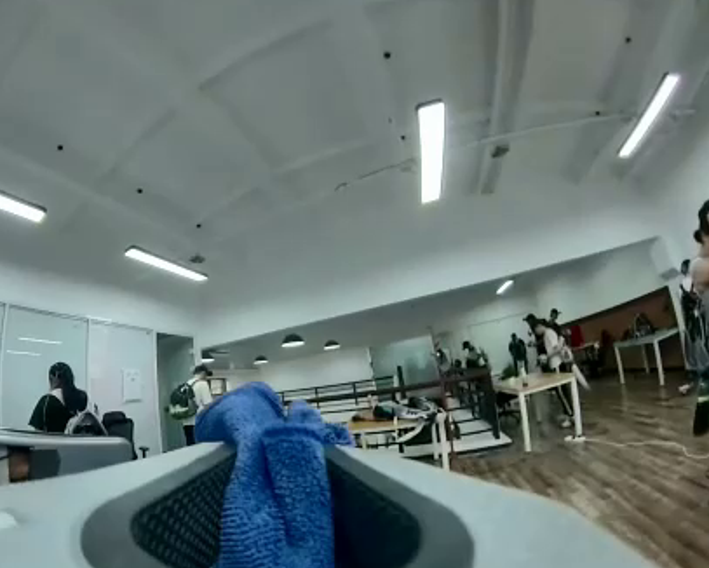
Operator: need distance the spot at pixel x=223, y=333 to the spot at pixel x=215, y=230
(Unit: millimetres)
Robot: roughly 1819mm
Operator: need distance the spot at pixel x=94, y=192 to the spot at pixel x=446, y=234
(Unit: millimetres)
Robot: roughly 4585mm
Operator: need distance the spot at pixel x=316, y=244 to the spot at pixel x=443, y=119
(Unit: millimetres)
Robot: roughly 2846mm
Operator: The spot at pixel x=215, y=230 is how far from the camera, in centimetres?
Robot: roughly 355.3cm
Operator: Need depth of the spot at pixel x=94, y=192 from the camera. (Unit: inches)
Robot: roughly 78.1in
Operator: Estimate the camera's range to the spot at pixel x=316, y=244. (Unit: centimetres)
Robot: roughly 424.7cm
